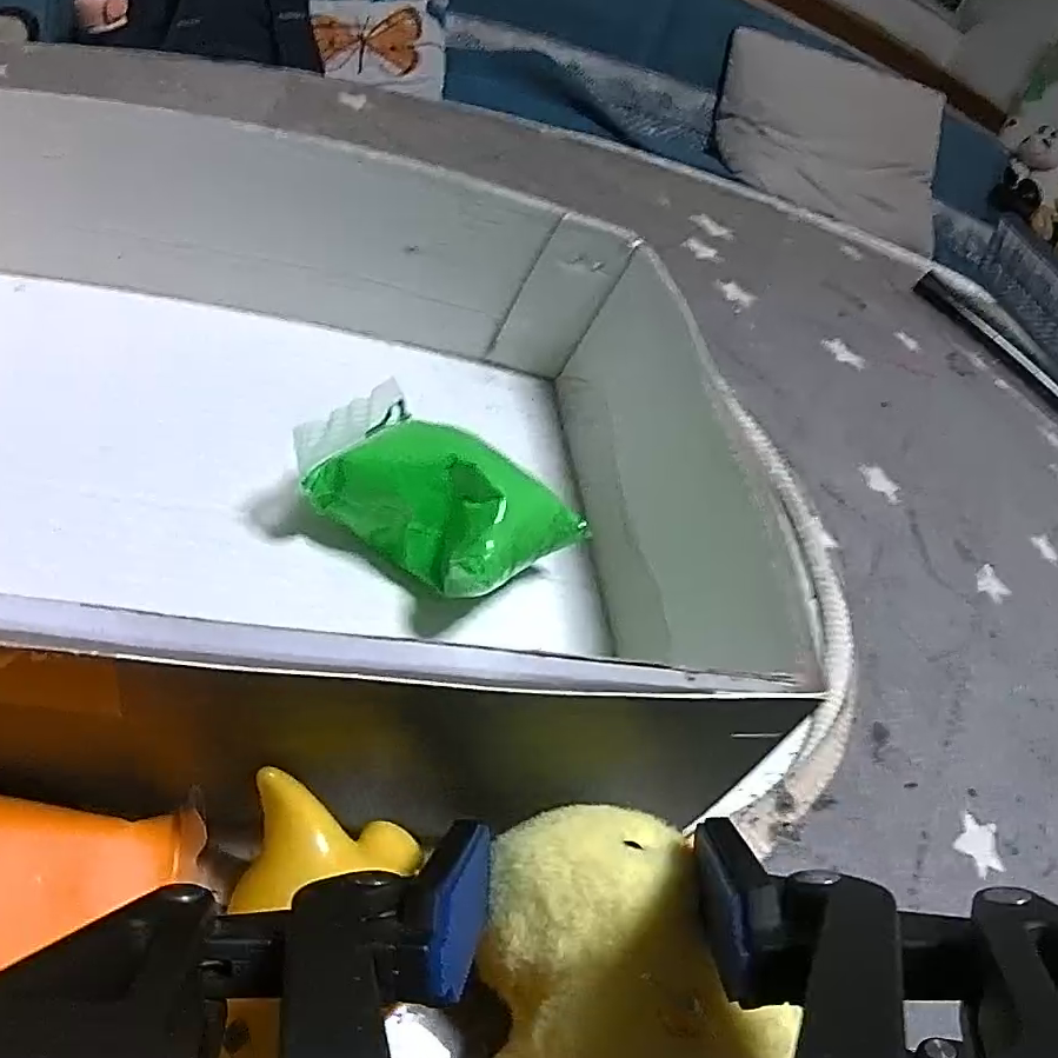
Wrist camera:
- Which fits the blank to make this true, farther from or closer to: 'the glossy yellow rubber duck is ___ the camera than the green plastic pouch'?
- closer to
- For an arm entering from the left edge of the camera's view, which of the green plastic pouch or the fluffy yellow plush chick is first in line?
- the green plastic pouch
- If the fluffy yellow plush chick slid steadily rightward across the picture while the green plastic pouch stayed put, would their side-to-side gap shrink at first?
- no
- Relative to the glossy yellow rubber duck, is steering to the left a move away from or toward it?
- toward
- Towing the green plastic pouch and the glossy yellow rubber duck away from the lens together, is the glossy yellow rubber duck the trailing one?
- yes
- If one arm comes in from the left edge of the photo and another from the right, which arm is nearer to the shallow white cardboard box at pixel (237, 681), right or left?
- left
